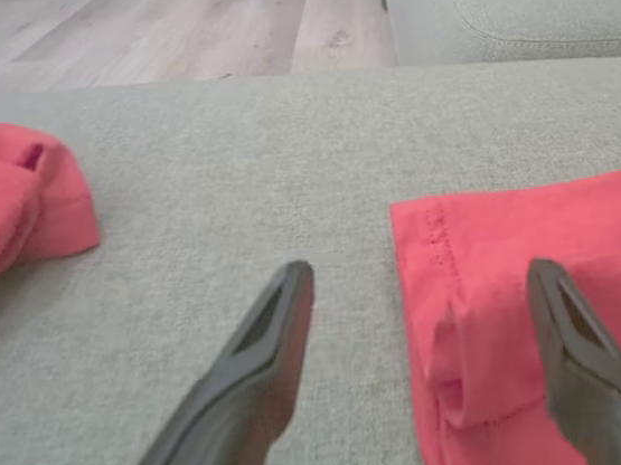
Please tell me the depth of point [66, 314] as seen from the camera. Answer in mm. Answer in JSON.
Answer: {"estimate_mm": 199}
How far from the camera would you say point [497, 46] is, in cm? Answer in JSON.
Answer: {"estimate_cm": 52.4}
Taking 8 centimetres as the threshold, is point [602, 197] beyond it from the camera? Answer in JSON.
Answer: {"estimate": true}
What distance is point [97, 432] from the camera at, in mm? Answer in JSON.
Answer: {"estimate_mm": 161}
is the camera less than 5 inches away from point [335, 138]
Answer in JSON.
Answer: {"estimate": false}
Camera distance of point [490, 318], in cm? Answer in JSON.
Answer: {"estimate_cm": 11.3}
